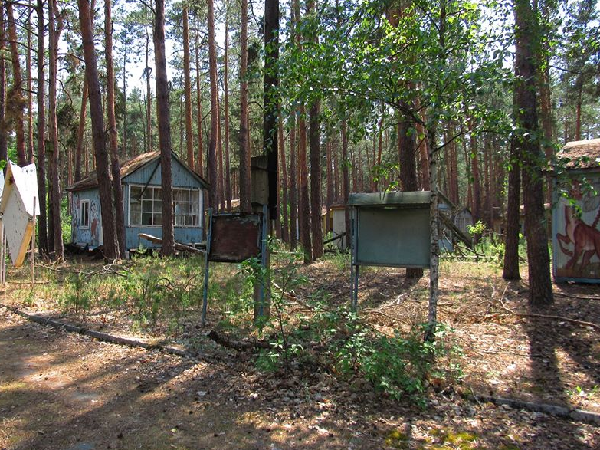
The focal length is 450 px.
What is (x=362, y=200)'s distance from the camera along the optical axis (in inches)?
256

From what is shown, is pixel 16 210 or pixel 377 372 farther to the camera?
pixel 16 210

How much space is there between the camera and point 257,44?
7548 mm

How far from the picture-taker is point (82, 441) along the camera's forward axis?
3.30 m

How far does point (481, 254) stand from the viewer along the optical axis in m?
18.2

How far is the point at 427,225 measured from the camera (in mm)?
6088

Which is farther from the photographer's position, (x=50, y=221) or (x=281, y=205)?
(x=281, y=205)

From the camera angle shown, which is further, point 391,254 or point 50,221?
point 50,221

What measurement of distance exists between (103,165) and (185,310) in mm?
6726

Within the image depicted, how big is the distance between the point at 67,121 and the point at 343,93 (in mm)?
18081

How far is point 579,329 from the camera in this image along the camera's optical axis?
270 inches

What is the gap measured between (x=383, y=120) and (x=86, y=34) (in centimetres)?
1042

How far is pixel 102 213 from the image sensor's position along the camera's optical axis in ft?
41.7

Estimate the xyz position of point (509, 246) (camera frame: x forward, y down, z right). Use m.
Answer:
(11.55, 0.53, 5.20)

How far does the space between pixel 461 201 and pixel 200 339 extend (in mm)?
60083

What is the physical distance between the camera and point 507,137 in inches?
199

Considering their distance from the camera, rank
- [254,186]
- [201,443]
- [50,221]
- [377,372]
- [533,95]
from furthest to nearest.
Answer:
[50,221] > [533,95] > [254,186] > [377,372] > [201,443]

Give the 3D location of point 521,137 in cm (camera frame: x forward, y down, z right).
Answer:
(492, -92, 233)

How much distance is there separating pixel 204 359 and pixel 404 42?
443cm

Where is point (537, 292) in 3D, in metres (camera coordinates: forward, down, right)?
(8.47, 1.23, 4.31)

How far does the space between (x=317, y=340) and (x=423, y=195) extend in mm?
2495

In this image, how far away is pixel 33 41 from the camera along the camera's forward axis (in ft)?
69.5

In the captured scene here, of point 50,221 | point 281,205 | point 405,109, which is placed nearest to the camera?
point 405,109
